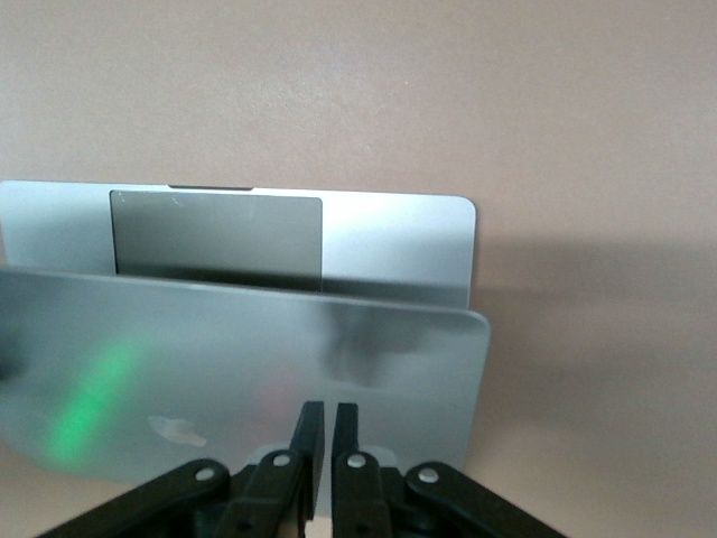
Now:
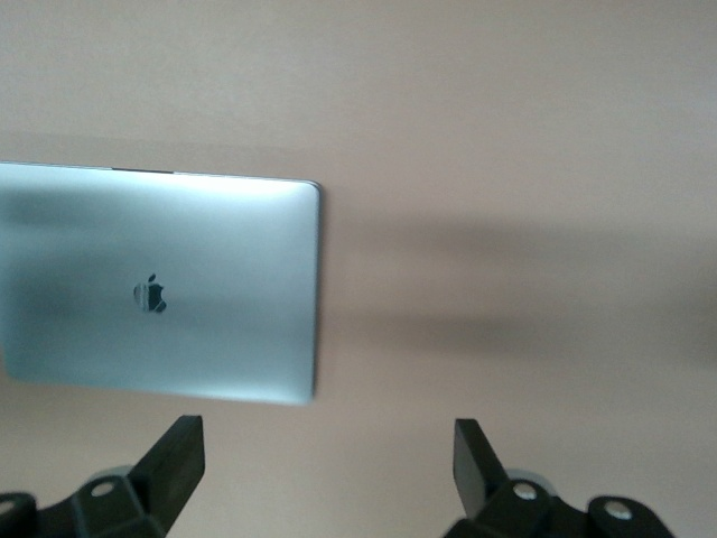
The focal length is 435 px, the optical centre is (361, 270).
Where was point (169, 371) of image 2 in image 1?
hidden
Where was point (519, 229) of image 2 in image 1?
out of view
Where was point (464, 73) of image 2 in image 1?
out of view
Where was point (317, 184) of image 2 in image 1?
[472, 201]
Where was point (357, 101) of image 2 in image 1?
[544, 67]
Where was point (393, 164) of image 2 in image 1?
[600, 166]
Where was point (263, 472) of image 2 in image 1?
out of view
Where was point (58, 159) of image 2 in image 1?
[101, 174]
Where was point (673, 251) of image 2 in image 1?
out of view
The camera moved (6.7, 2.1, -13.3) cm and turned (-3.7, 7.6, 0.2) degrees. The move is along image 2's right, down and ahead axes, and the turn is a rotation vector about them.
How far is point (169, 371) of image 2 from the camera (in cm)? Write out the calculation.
In image 1: hidden, so can't triangulate
Depth ≈ 41.9 cm
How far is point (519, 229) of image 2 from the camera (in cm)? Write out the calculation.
In image 1: out of view, so can't triangulate
Depth ≈ 38.1 cm
